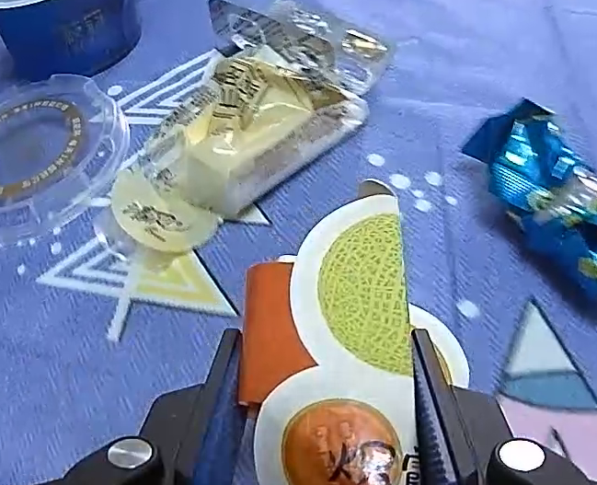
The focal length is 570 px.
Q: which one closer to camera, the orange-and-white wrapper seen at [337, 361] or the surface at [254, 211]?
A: Pretty sure it's the orange-and-white wrapper seen at [337, 361].
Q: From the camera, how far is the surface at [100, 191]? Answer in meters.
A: About 0.204m from the camera.
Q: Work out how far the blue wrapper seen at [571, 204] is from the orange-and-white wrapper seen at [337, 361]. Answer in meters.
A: My estimate is 0.095m.
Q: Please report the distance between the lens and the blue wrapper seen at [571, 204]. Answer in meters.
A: 0.153m or so.
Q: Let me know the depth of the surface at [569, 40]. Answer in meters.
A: Estimated at 0.249m.
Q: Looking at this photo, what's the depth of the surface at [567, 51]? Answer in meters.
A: Its depth is about 0.242m.
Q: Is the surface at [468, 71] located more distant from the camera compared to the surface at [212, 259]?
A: yes
